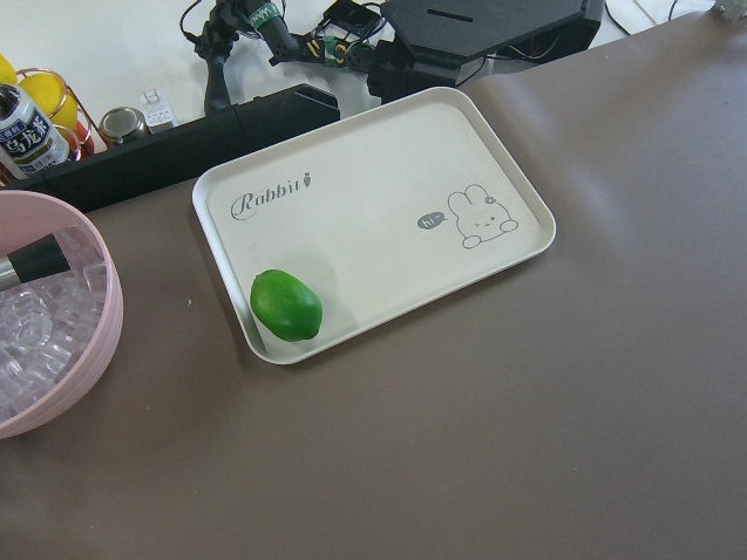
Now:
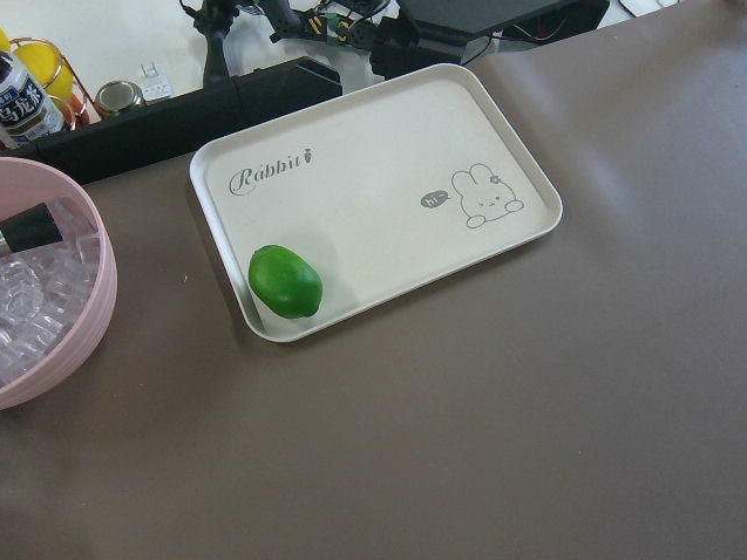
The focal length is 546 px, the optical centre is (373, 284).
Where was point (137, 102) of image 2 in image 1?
[141, 128]
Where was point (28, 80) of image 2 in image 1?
[35, 112]
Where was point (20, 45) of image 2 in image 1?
[26, 75]
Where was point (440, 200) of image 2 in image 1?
[436, 222]
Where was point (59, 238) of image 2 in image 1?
[66, 267]
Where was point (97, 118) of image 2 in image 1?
[102, 146]
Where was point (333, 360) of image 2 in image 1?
[334, 381]
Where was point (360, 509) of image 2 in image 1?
[362, 528]
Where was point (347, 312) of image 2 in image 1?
[347, 333]
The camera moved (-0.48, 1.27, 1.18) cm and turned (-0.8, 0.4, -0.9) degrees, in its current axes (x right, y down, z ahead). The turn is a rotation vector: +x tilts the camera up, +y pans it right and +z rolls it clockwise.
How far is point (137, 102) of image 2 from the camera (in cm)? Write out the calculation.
Match in image 1: (141, 128)
Lens distortion: small
With the camera's turn undone = (141, 128) rotated by (0.8, -0.4, 0.9) degrees = (138, 116)
Disparity in y = 116 - 102 = 14 px
Pixels from centre = 116 - 284 = -168 px
Depth = (focal length * move down - pixels from centre * move ahead) / disparity = (546 * 1.27 - (-168) * 1.18) / 14 = (693.42 - (-198.24)) / 14 = 891.66 / 14 = 63.7 cm
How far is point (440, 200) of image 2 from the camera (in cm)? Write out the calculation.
Match in image 1: (436, 222)
Lens distortion: small
With the camera's turn undone = (436, 222) rotated by (0.8, -0.4, 0.9) degrees = (433, 215)
Disparity in y = 215 - 200 = 15 px
Pixels from centre = 215 - 284 = -69 px
Depth = (focal length * move down - pixels from centre * move ahead) / disparity = (546 * 1.27 - (-69) * 1.18) / 15 = (693.42 - (-81.42)) / 15 = 774.84 / 15 = 51.7 cm
